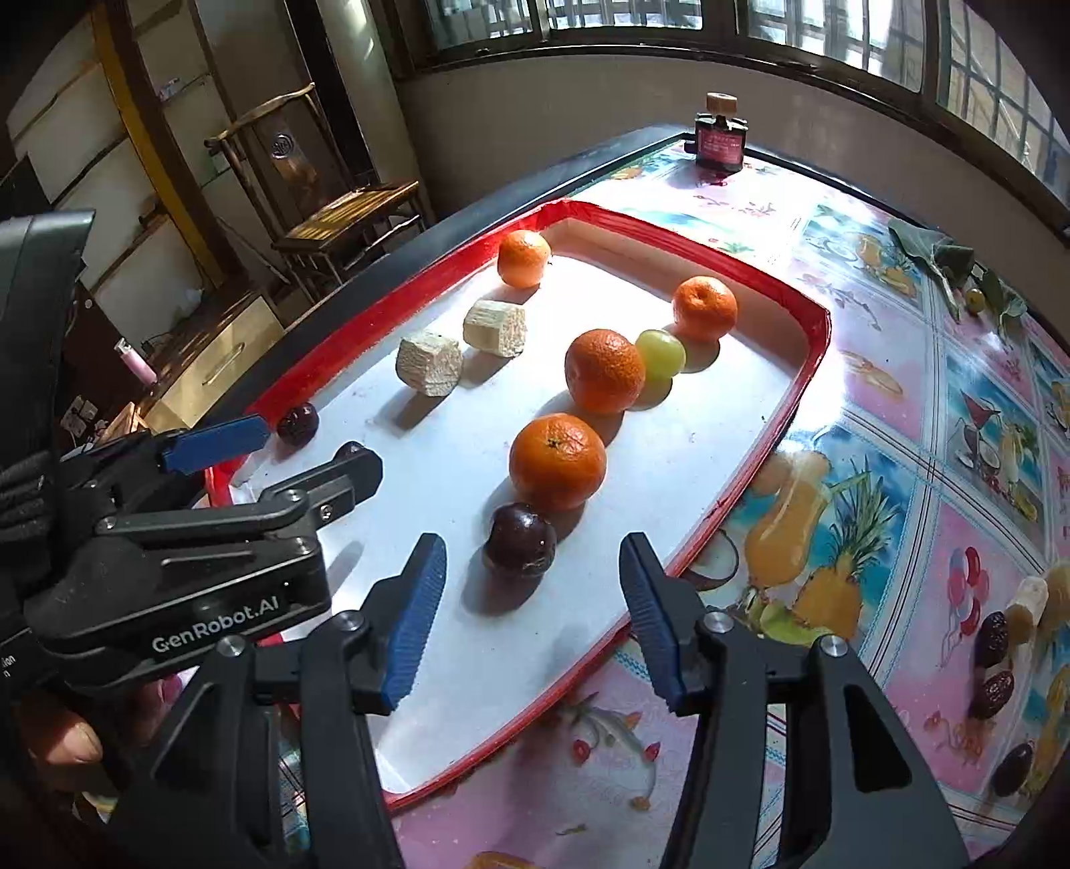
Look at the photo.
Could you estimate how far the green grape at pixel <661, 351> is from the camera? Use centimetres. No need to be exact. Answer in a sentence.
From the lens, the green grape at pixel <661, 351> is about 18 centimetres away.

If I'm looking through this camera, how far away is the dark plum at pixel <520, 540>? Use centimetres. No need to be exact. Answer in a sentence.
The dark plum at pixel <520, 540> sits 14 centimetres from the camera.

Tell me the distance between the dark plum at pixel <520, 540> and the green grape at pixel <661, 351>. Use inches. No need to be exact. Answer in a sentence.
Measured in 3D, the distance from the dark plum at pixel <520, 540> to the green grape at pixel <661, 351> is 4 inches.

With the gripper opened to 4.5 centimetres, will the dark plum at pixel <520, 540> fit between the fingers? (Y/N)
Y

